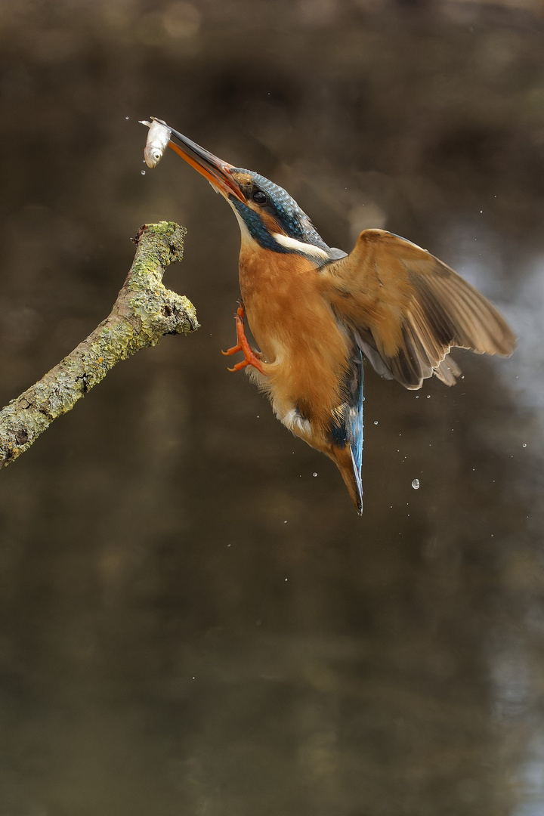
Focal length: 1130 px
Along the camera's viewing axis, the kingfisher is 42.9 cm out.
